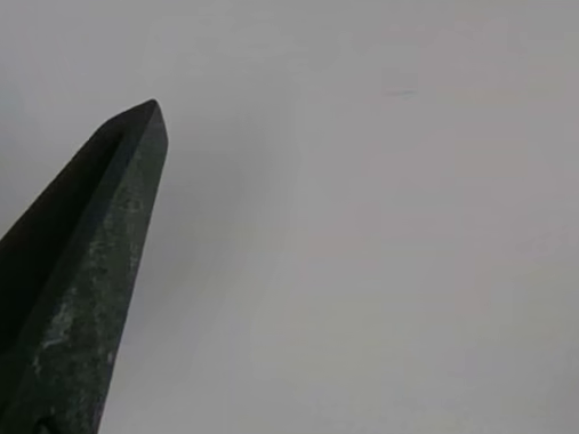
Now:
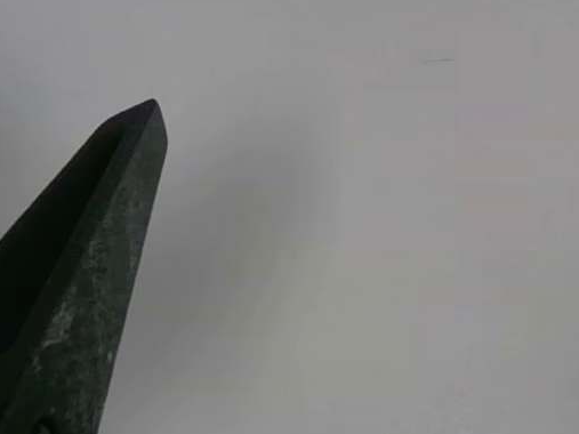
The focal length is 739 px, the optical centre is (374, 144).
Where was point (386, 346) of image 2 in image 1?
[359, 358]
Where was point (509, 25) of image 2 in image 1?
[470, 58]
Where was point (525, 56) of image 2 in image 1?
[485, 87]
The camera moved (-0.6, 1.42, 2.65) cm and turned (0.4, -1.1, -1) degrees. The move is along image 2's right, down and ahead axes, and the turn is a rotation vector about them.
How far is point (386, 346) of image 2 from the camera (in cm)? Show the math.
Same point in image 1: (359, 358)
Lens distortion: small
Corrected for the turn = (359, 358) rotated by (-0.4, 1.1, 1) degrees = (369, 363)
Disparity in x = 369 − 386 = -17 px
Pixels from centre = 369 − 374 = -5 px
Depth = (focal length × move right − pixels from centre × move ahead) / disparity = (739 × (-0.6) − (-5) × 2.65) / (-17) = (-443.4 − (-13.25)) / (-17) = -430.15 / (-17) = 25.3 cm
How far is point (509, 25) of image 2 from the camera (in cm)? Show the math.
Same point in image 1: (470, 58)
Lens distortion: small
Corrected for the turn = (470, 58) rotated by (-0.4, 1.1, 1) degrees = (486, 65)
Disparity in y = 65 − 25 = 40 px
Pixels from centre = 65 − 144 = -79 px
Depth = (focal length × move down − pixels from centre × move ahead) / disparity = (739 × 1.42 − (-79) × 2.65) / 40 = (1049.38 − (-209.35)) / 40 = 1258.73 / 40 = 31.5 cm
